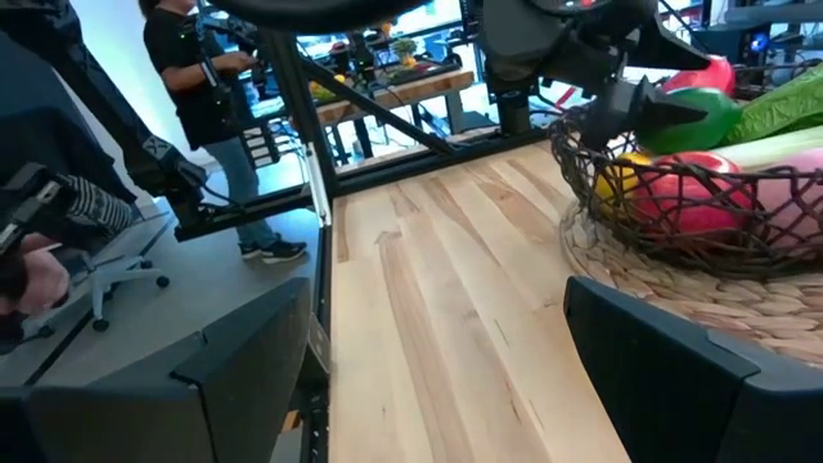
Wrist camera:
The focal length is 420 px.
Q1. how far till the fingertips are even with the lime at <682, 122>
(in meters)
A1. 0.297 meters

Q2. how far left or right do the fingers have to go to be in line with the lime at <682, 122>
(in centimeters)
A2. right: 23.8 centimeters

